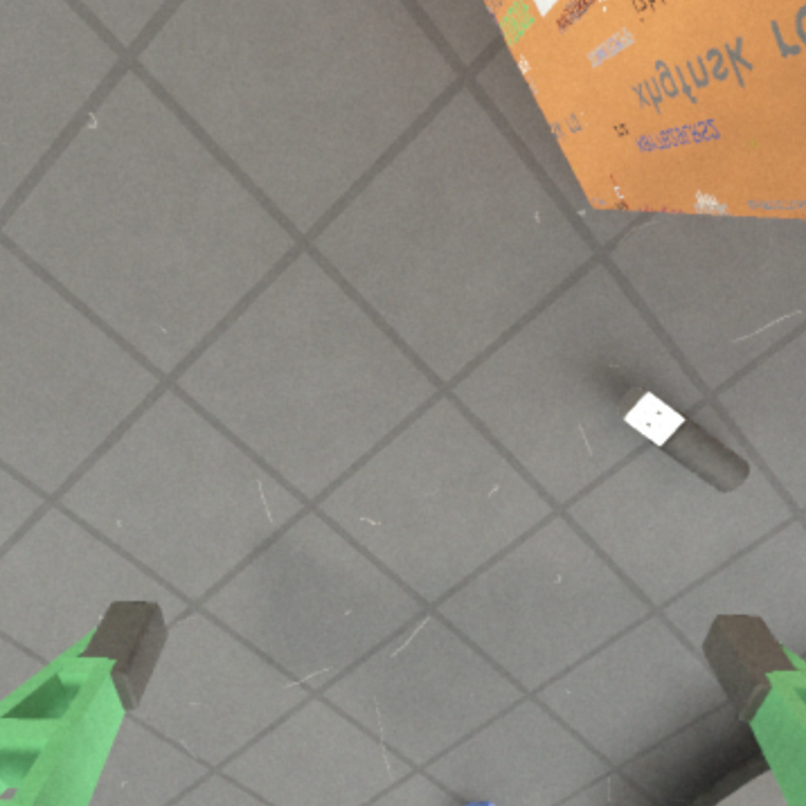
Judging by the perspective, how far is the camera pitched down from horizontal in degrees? 70 deg
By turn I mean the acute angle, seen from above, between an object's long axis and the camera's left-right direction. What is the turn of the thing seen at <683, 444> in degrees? 35 deg
